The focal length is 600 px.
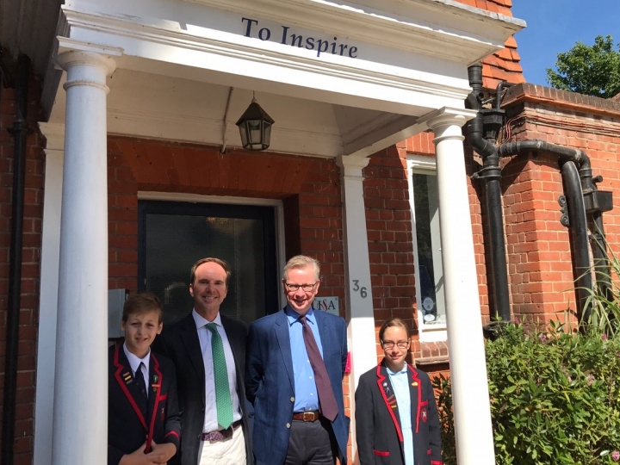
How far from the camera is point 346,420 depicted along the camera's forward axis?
324cm

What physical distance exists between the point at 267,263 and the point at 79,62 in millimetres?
2463

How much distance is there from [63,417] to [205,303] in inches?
33.2

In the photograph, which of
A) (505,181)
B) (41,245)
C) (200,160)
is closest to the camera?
(41,245)

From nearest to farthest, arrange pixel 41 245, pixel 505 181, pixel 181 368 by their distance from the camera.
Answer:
pixel 181 368
pixel 41 245
pixel 505 181

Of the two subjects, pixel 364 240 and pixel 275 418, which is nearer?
pixel 275 418

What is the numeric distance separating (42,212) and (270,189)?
1659 millimetres

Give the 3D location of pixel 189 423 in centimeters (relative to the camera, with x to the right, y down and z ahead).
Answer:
(-58, 93, 292)

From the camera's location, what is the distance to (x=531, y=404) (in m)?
4.11

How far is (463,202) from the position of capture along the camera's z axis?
12.7 feet

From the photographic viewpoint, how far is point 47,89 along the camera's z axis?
139 inches

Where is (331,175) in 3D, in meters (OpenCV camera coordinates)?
(0.17, -0.47, 4.96)

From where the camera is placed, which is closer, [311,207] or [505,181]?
[311,207]

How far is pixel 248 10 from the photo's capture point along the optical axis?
3171mm

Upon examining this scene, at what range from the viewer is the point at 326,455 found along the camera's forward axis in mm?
3118

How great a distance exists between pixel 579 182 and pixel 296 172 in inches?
110

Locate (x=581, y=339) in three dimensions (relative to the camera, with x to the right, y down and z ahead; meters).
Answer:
(2.02, 0.80, 4.46)

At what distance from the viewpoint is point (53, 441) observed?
2.59 metres

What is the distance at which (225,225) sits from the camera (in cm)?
480

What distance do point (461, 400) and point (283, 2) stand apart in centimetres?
256

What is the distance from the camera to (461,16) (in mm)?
3752

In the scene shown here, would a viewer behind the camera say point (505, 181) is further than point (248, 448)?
Yes

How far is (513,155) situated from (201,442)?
4.08 meters
